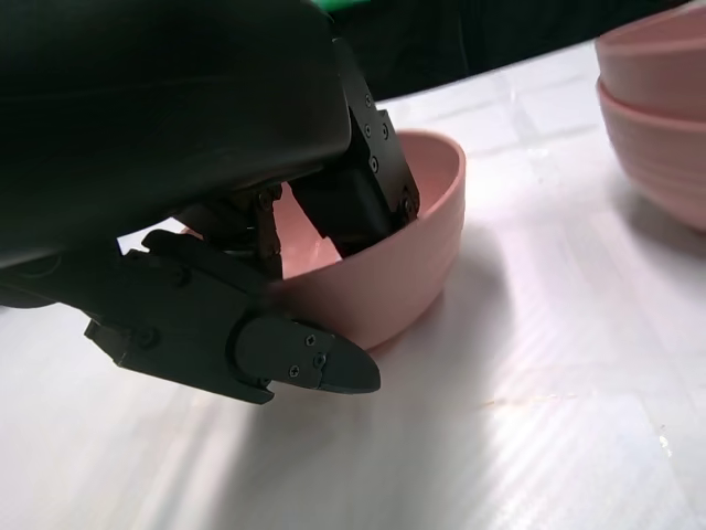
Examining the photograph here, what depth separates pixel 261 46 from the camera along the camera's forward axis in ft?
0.243

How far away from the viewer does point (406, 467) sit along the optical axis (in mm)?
137

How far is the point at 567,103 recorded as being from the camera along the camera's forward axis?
1.043 ft

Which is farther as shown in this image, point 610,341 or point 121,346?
point 610,341

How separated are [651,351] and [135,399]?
0.709 feet

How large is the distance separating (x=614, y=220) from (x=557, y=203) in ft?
0.100

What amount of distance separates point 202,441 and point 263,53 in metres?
0.153

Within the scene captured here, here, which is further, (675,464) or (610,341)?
(610,341)

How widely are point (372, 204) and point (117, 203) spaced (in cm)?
7.6

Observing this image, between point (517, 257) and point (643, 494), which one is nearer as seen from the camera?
point (643, 494)

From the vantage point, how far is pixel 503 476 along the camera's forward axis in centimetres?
12.5

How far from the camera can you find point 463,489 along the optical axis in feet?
0.413

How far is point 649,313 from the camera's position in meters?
0.153

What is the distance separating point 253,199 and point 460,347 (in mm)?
95

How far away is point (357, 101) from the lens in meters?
0.112

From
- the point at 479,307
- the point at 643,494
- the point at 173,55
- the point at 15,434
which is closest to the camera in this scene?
the point at 173,55

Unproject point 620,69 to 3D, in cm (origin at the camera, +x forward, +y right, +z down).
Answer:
(14.6, 8.8, -6.6)

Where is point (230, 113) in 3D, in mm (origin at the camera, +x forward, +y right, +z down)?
(70, -21, -24)

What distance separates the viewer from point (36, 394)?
236 mm

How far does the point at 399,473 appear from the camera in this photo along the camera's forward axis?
13.6 centimetres

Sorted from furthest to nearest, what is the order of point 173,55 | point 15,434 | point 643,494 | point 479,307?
point 15,434
point 479,307
point 643,494
point 173,55

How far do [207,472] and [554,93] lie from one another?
346mm

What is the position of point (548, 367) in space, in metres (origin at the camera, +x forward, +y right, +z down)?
(0.149, 0.065, 0.035)
